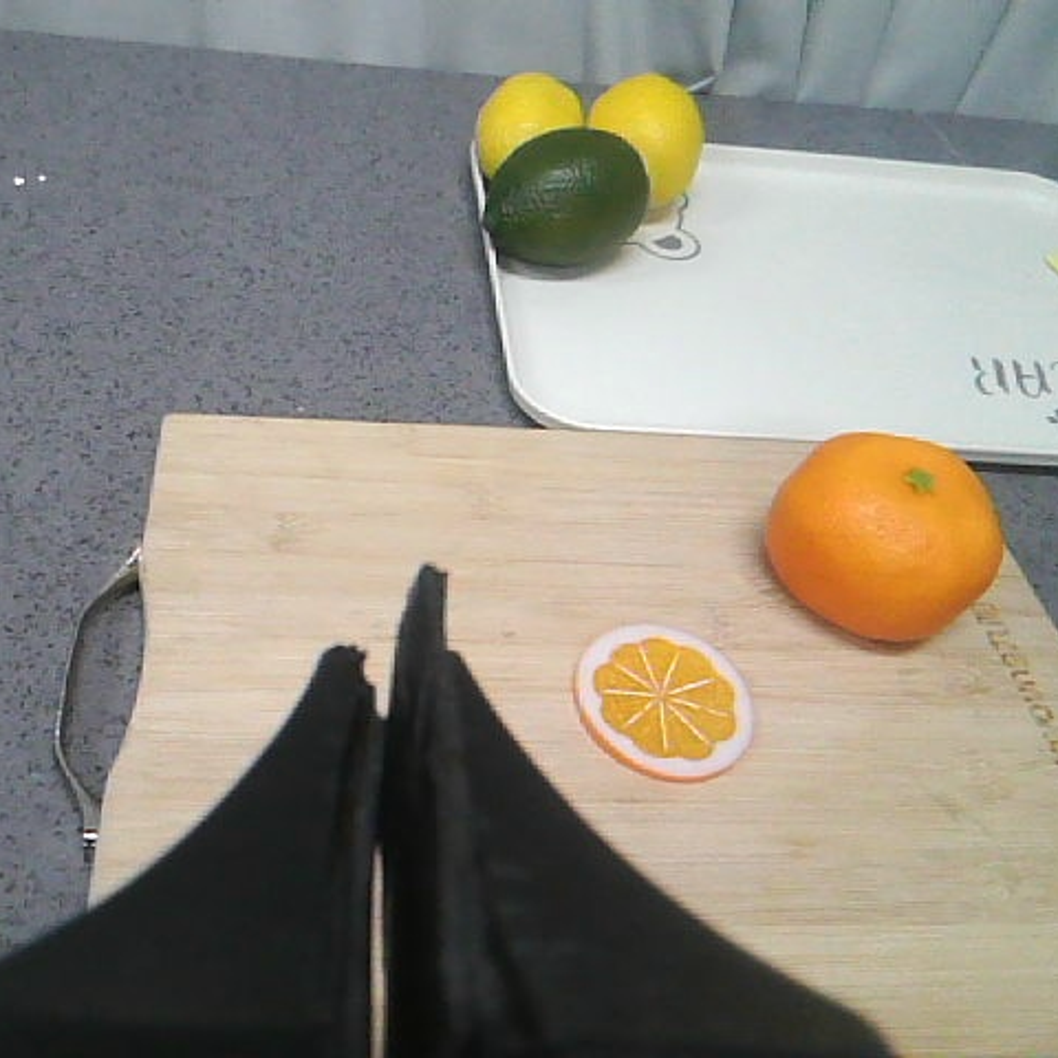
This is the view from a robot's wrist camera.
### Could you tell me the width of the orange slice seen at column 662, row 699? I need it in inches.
About 2.3 in.

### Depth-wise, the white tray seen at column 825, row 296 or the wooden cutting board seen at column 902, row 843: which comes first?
Looks like the wooden cutting board.

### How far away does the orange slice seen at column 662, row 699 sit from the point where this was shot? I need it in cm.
Looks like 34.8 cm.

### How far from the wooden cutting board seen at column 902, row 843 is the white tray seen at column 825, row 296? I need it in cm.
I get 31.8 cm.

